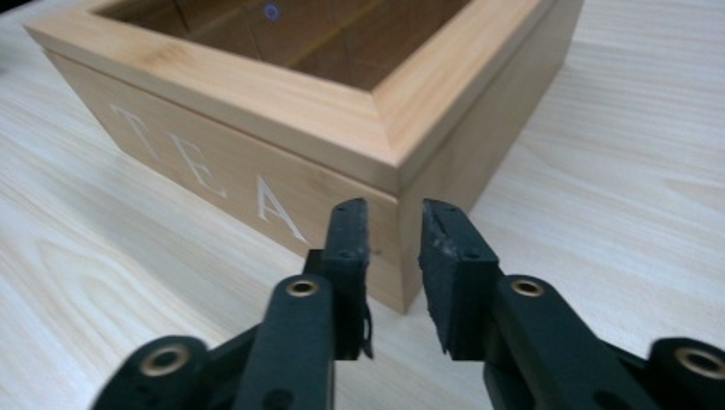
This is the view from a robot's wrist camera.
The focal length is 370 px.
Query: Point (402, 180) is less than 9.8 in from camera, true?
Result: Yes
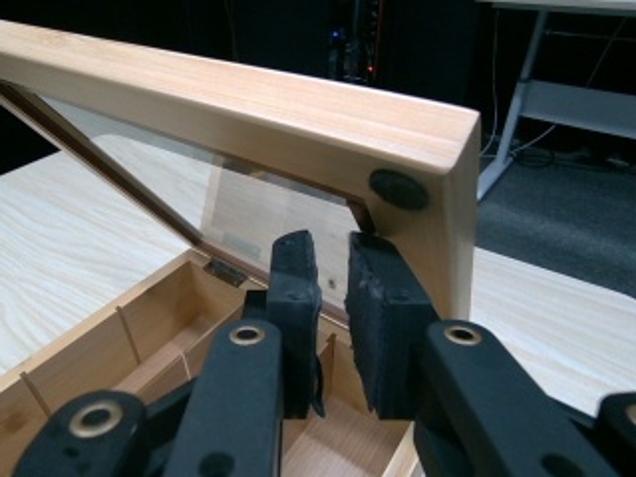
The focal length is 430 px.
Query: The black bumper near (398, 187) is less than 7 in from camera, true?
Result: Yes
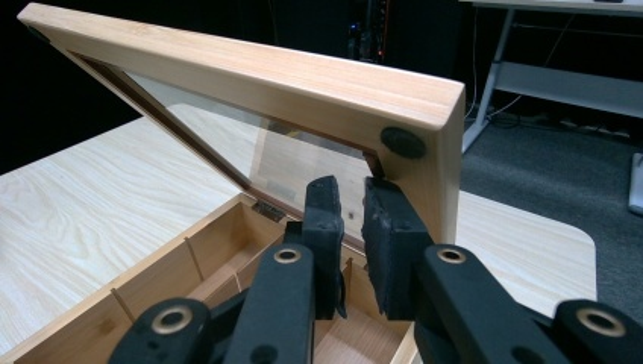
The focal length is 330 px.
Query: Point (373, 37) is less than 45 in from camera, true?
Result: No
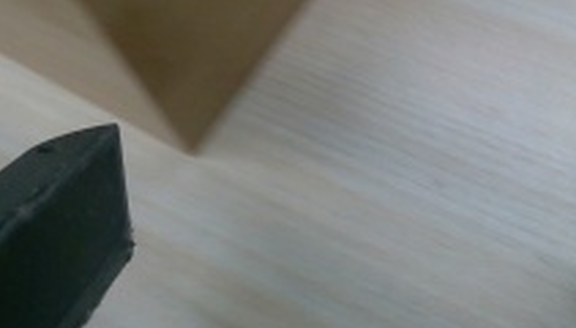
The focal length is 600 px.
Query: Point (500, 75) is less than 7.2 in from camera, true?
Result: Yes
